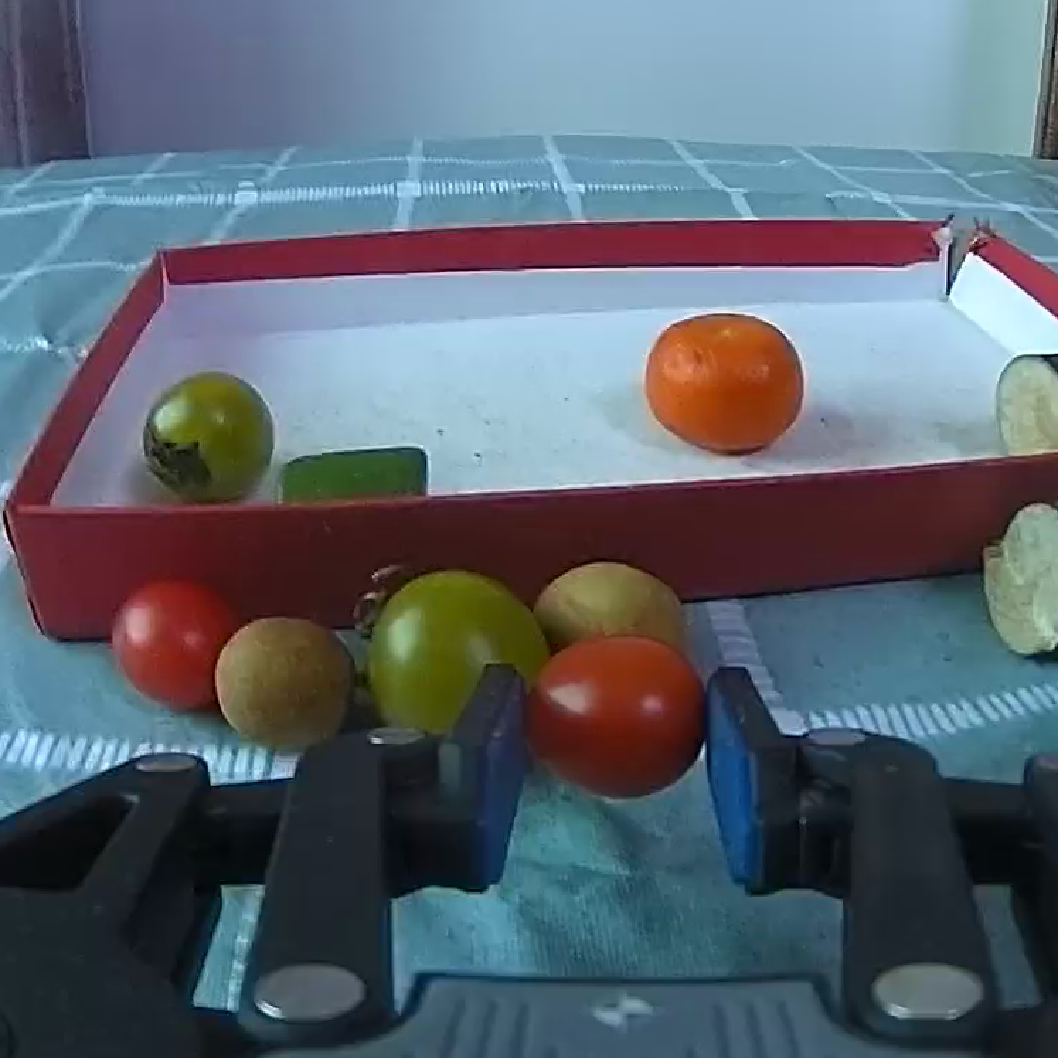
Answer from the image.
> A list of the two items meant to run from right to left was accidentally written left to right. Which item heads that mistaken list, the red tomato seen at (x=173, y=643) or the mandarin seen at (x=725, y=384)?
the red tomato
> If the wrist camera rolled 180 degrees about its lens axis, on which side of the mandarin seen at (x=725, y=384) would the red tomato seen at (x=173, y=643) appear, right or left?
right
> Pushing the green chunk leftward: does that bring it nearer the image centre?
no
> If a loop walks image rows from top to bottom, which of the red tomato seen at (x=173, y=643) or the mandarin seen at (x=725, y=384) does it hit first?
the mandarin
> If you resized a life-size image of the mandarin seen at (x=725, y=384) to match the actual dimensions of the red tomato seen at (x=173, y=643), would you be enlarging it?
no
